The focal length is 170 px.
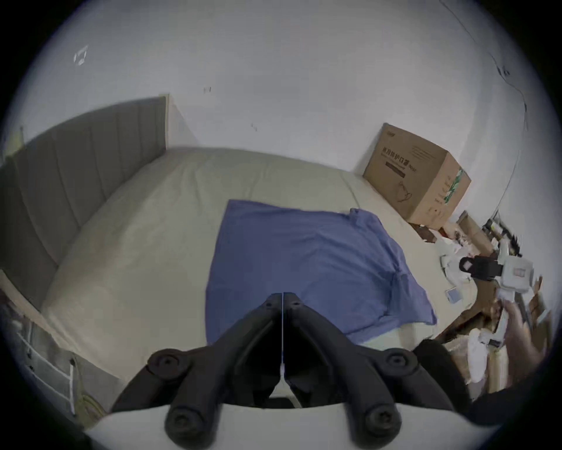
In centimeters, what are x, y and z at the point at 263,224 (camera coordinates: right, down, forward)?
(-5.4, -0.5, 49.3)

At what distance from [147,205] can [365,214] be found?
0.806m

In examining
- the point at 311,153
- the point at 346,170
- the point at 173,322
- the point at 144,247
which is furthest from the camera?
the point at 346,170

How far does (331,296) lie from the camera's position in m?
0.355

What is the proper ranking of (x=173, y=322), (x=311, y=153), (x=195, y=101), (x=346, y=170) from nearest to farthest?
(x=173, y=322)
(x=195, y=101)
(x=311, y=153)
(x=346, y=170)

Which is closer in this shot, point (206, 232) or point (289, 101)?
point (206, 232)

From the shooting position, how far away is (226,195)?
0.567m

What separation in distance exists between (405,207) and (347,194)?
0.414 m

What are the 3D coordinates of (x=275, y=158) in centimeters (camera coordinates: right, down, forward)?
(-3.7, -42.9, 100.5)

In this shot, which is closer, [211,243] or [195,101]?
[211,243]

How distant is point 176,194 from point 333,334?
61.1cm

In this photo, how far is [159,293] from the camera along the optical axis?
0.261 m

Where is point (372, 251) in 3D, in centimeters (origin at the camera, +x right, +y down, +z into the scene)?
(30.8, 8.7, 50.5)

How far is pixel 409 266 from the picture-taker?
510mm

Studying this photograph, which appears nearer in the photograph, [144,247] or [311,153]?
[144,247]

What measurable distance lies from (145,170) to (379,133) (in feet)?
5.083

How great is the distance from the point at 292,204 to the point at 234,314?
0.437 metres

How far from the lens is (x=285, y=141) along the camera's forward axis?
1.022 metres

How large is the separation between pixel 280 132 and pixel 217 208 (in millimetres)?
759

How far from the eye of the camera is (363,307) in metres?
0.343

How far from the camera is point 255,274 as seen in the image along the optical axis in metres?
0.359

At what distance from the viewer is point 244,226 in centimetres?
46.6

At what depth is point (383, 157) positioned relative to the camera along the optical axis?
1.024 m
